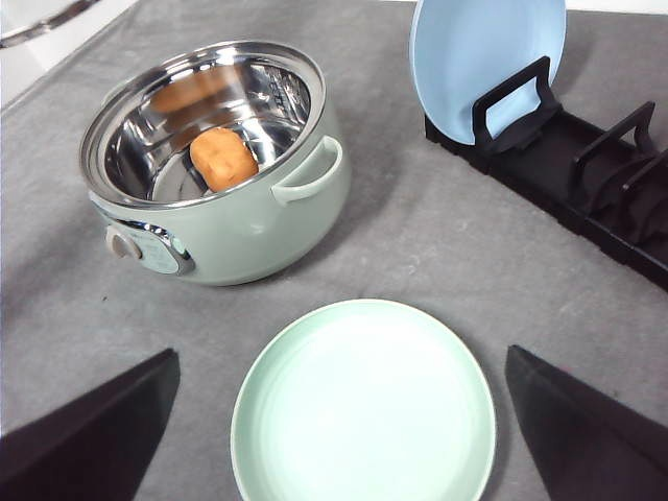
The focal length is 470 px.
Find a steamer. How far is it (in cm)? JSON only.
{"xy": [267, 236], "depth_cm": 41.5}
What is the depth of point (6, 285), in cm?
54.8
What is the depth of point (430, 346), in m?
0.393
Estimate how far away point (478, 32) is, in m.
0.492
